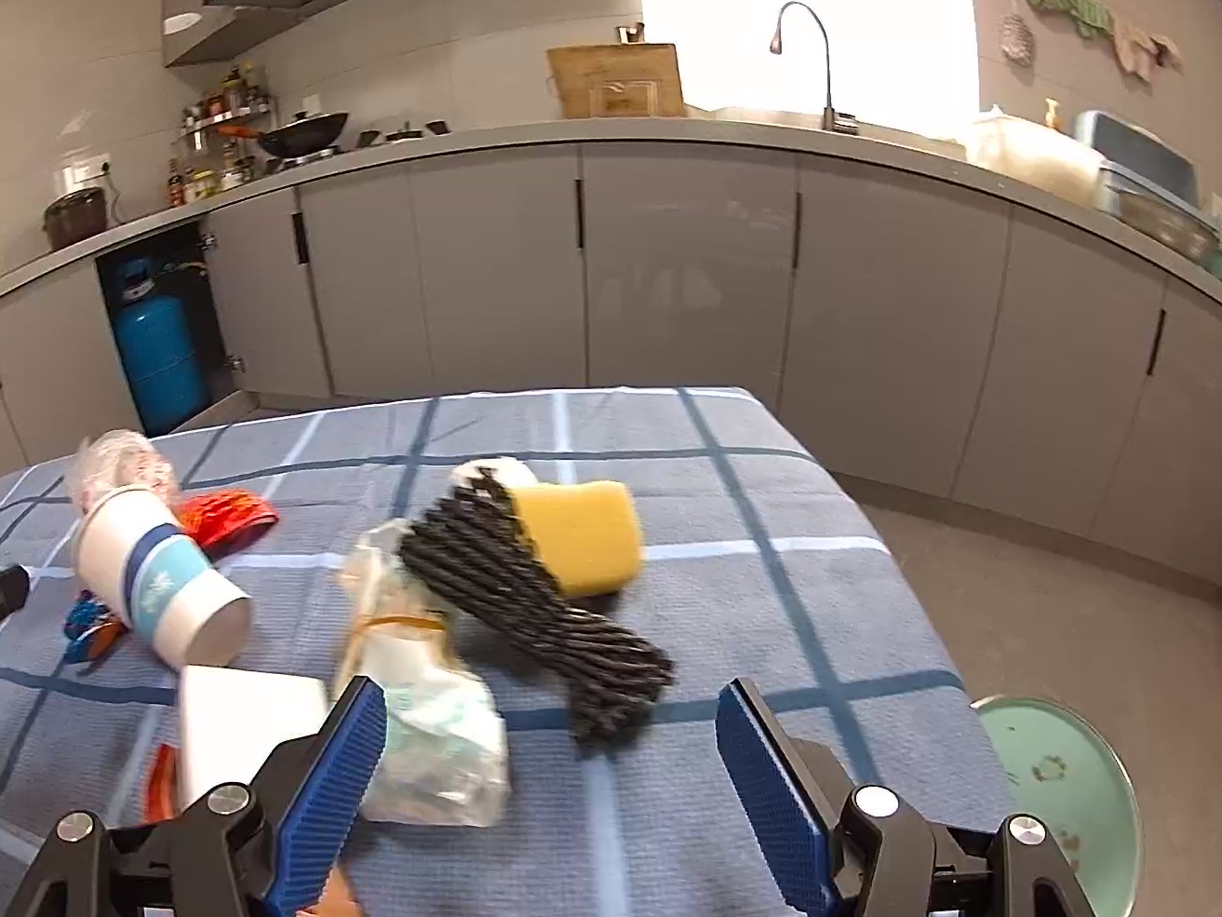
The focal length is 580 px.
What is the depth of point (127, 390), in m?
1.345
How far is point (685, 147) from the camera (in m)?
0.876
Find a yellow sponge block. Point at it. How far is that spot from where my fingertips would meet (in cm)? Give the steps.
Where the fingertips would meet: pixel (552, 699), depth ≈ 12.9 cm
Yellow sponge block: pixel (584, 528), depth ≈ 26.8 cm
Forward = object depth - fingertip depth = 26.8 - 12.9 = 13.9 cm
Right of the fingertips ≈ 1.6 cm
Down from the fingertips ≈ -4.3 cm
Distance = sqrt(forward^2 + right^2 + down^2) = sqrt(13.9^2 + 1.6^2 + (-4.3)^2) = 14.6 cm
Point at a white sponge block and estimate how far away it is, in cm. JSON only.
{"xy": [238, 717], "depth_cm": 16.3}
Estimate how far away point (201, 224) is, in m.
1.420
